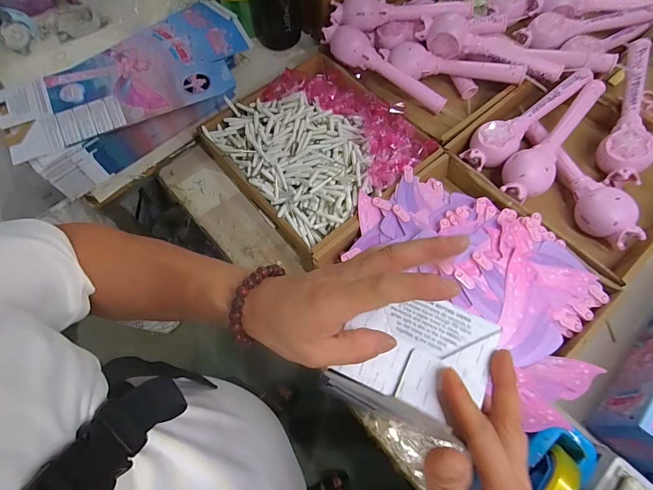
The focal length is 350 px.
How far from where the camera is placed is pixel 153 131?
723 mm

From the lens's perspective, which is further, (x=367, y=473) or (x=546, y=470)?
(x=367, y=473)

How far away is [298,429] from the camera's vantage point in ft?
3.856

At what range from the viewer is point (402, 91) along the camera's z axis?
0.808 metres

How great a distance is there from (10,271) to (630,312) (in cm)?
82.7

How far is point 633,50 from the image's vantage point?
0.722 meters

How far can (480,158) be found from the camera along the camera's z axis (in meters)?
0.684

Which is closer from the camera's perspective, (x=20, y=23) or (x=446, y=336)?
(x=446, y=336)

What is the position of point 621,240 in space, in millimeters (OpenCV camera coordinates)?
(503, -8, 593)

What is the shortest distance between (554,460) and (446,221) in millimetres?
360

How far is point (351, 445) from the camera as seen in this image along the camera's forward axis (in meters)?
1.129

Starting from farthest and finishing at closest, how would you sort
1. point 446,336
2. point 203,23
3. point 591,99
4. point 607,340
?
point 203,23 → point 591,99 → point 607,340 → point 446,336

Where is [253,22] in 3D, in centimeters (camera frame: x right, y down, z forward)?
(-18.6, -56.3, 88.0)

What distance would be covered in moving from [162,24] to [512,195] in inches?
32.47

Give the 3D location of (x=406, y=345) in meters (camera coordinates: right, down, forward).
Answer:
(0.057, 0.072, 0.249)

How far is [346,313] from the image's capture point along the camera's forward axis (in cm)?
20.6

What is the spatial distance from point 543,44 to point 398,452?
0.927m

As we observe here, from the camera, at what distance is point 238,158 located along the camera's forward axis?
2.272 feet

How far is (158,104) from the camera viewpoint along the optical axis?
663 millimetres

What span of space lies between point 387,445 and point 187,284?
40.6 centimetres

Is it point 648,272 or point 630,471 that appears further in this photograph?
point 648,272

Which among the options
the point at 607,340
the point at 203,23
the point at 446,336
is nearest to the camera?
the point at 446,336

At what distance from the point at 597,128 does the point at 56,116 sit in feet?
3.568
